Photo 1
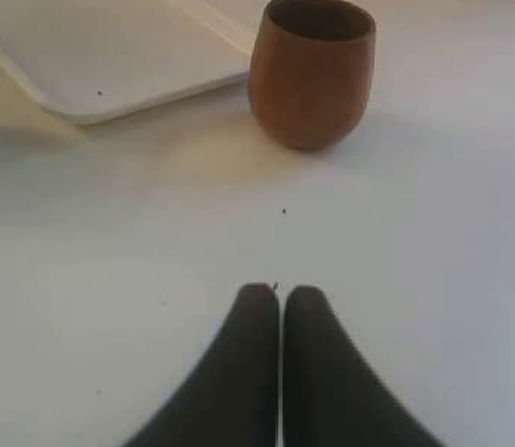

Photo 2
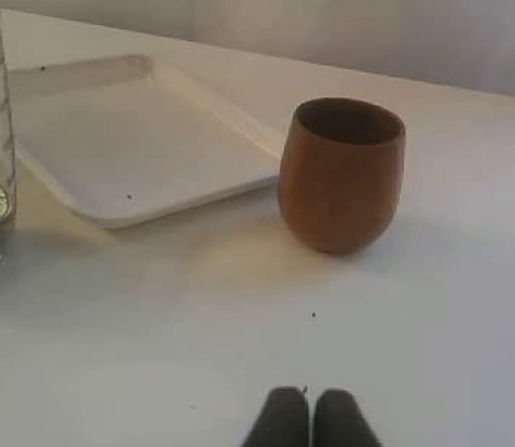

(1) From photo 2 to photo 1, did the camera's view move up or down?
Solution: Down
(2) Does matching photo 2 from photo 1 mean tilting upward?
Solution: Yes
